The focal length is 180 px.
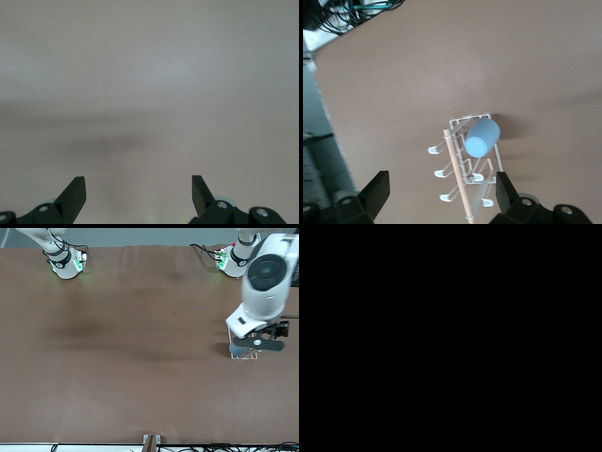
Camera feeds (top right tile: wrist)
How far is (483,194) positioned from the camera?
0.537 metres

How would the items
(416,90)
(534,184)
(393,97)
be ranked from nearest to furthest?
1. (534,184)
2. (416,90)
3. (393,97)

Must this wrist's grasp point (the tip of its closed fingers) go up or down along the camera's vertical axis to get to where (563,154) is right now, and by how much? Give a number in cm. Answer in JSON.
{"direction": "down", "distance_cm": 4.8}

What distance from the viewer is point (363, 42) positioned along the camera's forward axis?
66.6 centimetres

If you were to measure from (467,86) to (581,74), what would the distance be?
29.4cm

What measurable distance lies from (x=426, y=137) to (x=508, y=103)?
316 mm

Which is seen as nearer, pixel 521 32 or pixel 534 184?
pixel 521 32

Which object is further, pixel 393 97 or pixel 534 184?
pixel 393 97

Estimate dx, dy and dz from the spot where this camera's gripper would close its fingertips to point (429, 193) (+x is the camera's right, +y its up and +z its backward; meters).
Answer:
(-0.088, -0.254, -0.553)

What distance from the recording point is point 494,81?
51.9cm

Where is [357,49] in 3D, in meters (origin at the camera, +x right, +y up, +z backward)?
(-0.369, 0.246, -0.686)

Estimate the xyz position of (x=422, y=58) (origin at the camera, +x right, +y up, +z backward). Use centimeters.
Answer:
(-10.1, 18.1, -58.9)

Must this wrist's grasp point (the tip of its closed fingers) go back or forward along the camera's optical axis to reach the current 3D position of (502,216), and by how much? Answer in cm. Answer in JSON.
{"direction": "back", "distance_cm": 7.9}

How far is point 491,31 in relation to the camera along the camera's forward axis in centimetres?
49.1

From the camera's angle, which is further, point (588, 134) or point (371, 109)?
point (371, 109)

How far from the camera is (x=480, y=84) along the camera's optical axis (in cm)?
53.7

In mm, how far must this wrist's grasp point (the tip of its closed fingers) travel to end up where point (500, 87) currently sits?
405

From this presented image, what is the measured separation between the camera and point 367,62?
0.682 m

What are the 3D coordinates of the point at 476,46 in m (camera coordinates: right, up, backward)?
(0.064, 0.193, -0.516)

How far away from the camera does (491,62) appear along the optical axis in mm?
510

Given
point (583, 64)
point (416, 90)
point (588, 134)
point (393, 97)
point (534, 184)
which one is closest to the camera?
point (583, 64)

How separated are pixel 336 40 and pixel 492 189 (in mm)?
817

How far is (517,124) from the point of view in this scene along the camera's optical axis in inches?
20.59

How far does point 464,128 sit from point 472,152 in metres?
0.176

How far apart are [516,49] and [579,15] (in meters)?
0.149

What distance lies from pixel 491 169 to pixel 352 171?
682 millimetres

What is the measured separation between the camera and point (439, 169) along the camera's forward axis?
67.2 centimetres
